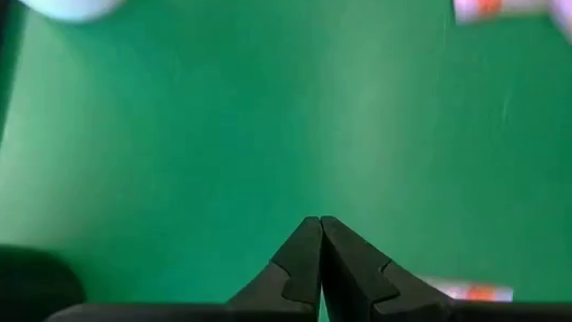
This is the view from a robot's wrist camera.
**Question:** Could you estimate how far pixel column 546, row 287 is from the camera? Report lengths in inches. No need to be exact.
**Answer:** 8 in

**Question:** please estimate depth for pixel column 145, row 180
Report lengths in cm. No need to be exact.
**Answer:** 26 cm

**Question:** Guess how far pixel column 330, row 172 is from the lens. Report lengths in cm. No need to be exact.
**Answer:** 25 cm

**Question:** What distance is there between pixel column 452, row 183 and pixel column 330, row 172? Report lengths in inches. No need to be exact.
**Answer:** 3 in

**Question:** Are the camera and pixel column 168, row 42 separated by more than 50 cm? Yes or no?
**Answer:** no

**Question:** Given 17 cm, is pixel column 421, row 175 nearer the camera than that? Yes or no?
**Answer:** no

